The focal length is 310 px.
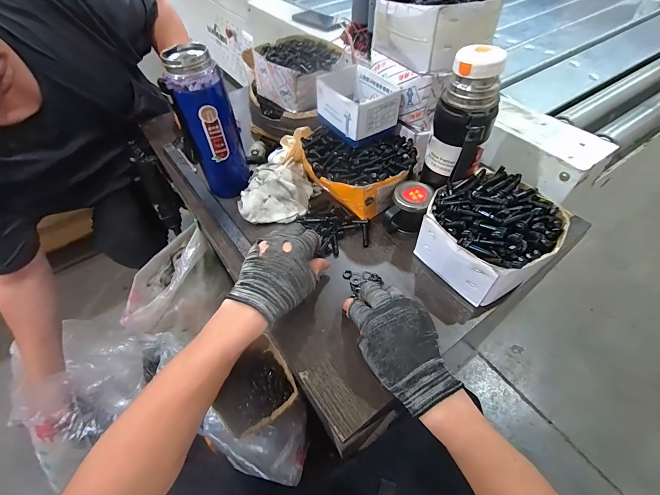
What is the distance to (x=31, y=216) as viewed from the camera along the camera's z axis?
2.243 feet

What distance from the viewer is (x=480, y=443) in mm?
290

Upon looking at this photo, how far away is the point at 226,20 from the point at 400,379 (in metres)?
1.87

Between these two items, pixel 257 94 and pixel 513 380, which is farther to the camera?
pixel 513 380

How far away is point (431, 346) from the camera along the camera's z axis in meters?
0.34

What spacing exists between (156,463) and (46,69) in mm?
735

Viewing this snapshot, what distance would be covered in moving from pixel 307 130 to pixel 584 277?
1238 mm

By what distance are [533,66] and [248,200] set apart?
0.69 metres

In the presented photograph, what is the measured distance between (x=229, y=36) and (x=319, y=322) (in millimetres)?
1612

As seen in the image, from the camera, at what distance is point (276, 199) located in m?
0.53

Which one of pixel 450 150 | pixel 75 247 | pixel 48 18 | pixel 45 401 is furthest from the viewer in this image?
pixel 75 247

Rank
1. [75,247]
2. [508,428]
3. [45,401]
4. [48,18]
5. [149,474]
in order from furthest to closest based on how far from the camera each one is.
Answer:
[75,247], [508,428], [45,401], [48,18], [149,474]

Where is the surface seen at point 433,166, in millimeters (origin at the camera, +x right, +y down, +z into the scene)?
(153, -119, 461)

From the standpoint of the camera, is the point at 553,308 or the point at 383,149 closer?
the point at 383,149

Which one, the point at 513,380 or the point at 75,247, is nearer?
the point at 513,380

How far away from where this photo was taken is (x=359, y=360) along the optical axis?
38.0 cm

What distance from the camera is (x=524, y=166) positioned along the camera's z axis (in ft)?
1.78

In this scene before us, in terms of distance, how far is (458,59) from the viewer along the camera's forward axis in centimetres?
36.3

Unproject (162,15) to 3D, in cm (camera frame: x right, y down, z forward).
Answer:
(-39.8, -55.2, 74.5)

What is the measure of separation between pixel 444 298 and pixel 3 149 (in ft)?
2.76

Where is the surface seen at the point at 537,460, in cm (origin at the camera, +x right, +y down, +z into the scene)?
(55.9, 57.4, 84.3)

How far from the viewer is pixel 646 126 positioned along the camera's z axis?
0.56 m

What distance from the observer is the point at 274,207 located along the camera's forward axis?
523 mm
